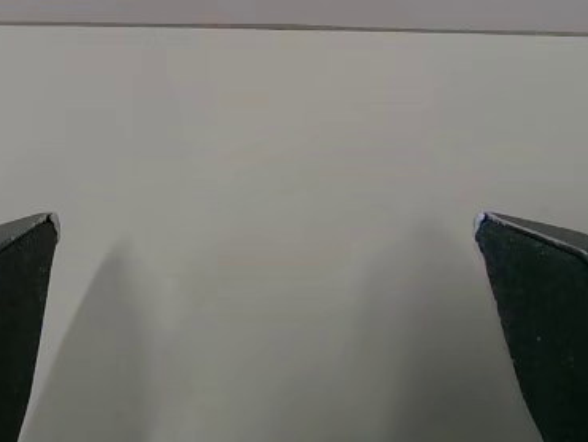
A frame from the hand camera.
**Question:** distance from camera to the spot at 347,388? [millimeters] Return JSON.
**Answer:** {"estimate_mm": 102}

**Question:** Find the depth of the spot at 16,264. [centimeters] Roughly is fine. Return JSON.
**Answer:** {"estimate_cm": 8}

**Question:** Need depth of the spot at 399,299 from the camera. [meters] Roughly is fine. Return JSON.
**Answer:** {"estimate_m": 0.11}

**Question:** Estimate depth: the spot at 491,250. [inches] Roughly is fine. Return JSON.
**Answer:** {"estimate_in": 4}

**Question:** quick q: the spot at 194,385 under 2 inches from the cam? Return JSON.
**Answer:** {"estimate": false}

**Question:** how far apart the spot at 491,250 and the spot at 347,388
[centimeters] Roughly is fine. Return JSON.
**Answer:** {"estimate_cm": 3}

